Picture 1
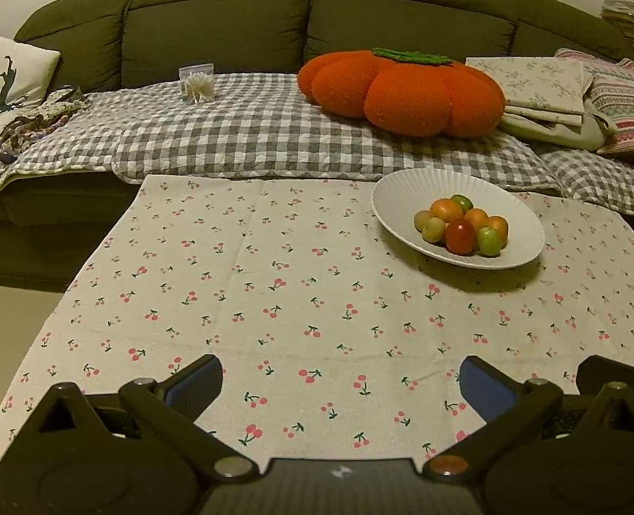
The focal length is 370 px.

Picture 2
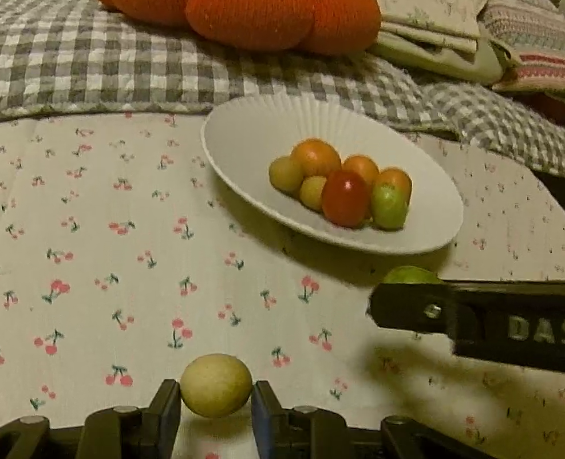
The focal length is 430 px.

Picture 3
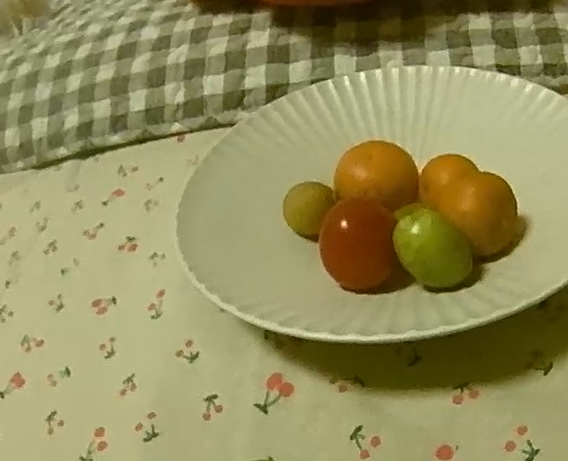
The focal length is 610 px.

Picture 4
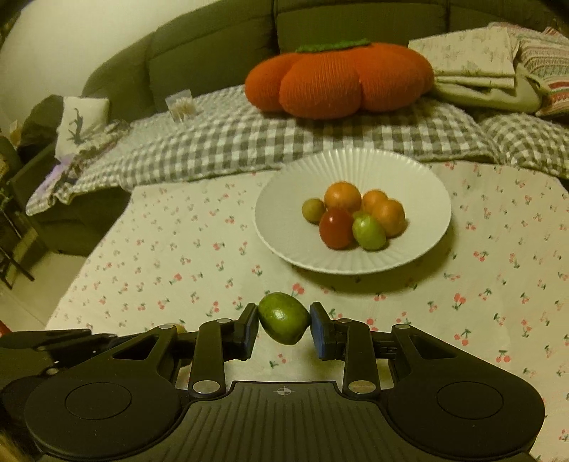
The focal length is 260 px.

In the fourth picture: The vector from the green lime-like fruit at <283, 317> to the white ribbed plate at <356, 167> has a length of 0.26 metres.
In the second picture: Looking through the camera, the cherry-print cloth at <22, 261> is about 0.23 metres away.
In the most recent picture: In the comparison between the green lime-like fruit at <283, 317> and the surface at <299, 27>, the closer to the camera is the green lime-like fruit at <283, 317>.
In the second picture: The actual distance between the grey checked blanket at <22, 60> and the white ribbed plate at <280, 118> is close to 0.26 metres.
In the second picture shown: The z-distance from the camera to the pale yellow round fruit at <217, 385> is 0.14 metres.
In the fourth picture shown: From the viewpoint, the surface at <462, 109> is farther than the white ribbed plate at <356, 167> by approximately 0.10 metres.
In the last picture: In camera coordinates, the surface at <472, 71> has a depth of 0.35 metres.
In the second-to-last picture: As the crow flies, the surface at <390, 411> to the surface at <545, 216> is 0.11 metres.
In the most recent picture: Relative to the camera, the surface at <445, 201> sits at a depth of 0.24 metres.
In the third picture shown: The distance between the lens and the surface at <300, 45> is 0.42 metres.
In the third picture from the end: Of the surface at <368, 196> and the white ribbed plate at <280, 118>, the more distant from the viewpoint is the white ribbed plate at <280, 118>.
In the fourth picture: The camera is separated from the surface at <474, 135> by 0.32 metres.
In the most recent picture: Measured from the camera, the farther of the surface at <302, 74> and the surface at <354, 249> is the surface at <302, 74>.
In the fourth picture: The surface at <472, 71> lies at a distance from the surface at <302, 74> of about 0.37 metres.
